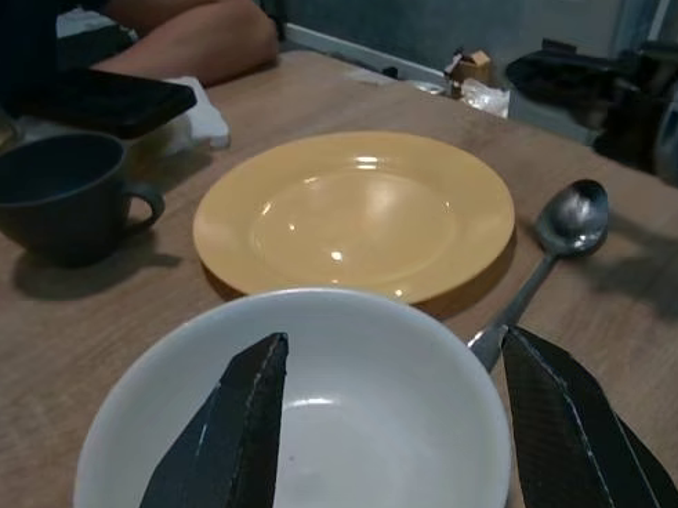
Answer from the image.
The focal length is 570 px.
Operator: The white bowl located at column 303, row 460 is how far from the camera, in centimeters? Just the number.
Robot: 23.0
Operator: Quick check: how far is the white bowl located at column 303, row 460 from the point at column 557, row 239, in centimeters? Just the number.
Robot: 21.3
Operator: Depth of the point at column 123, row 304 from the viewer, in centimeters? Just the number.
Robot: 34.7
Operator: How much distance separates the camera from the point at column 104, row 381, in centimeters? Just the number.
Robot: 30.0
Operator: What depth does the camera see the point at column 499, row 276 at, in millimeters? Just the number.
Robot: 331
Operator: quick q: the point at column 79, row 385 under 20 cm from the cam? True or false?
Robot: false
